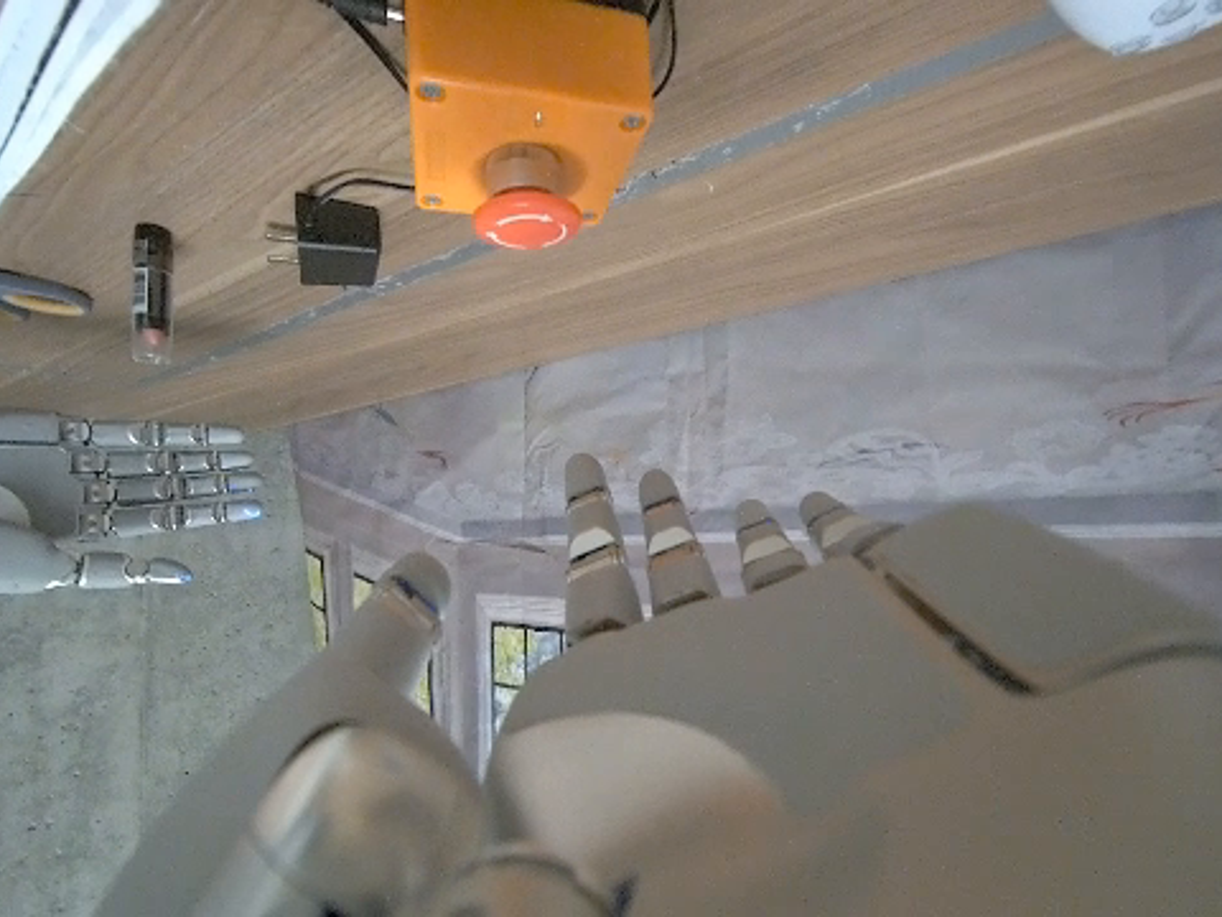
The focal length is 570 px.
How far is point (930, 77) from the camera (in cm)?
27.0
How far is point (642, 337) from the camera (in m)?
0.612
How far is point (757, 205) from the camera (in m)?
0.367
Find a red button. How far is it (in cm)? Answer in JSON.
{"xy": [525, 217], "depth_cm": 19.5}
